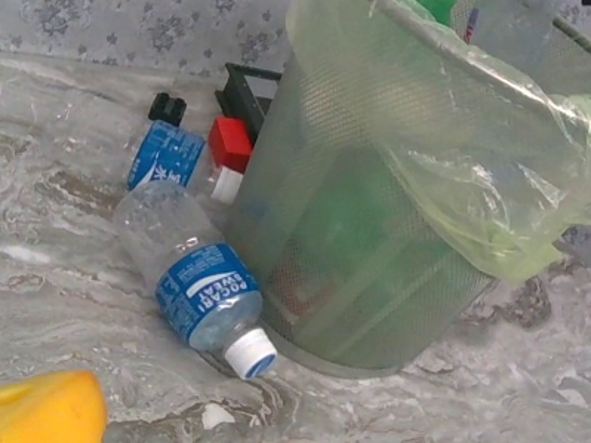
I want to know how far the bottle seen at 206,294 is from the camera. -> 39.3 cm
Tell me the sideways distance I'd have to cover to line up with the bottle seen at 206,294. -> Left 12.4 cm
Is the gripper currently to the right of the bin seen at 421,174, so that it must move left? -> Nope
Tell me whether the jaws would still fall short of the bin seen at 421,174 once pushed 10 cm along their axis. -> Yep
